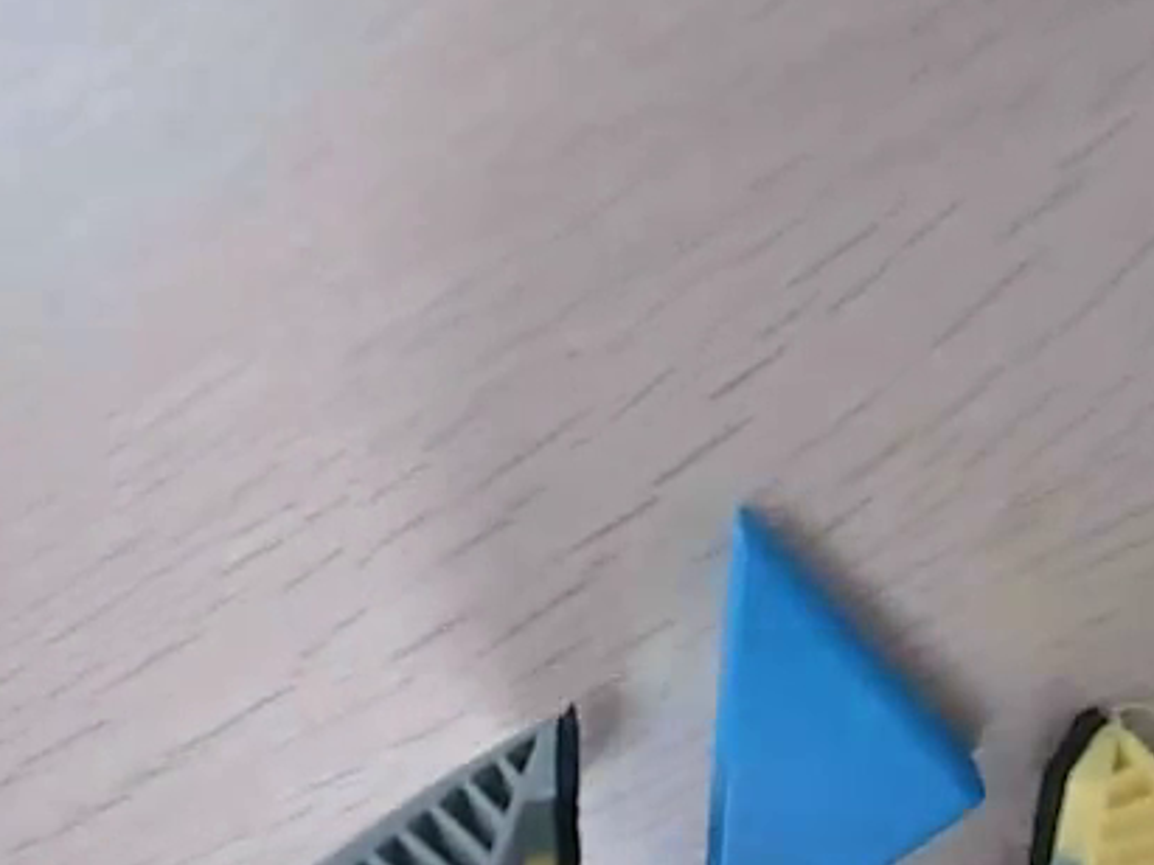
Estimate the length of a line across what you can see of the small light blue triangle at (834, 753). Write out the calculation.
Real span ~ 2.3 cm
Edge pixels: (711, 746), (975, 763)
Span in the image = sqrt((975 - 711)**2 + (763 - 746)**2) = 265 px
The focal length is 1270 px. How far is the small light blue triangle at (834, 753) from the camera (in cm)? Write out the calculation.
Distance = focal length * real span / span in the image = 1270 * 2.3 / 265 = 11.0 cm
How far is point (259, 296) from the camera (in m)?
0.103
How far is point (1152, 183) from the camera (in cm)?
9.5
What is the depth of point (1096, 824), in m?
0.103
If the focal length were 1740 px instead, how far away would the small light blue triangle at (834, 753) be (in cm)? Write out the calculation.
Distance = focal length * real span / span in the image = 1740 * 2.3 / 265 = 15.1 cm
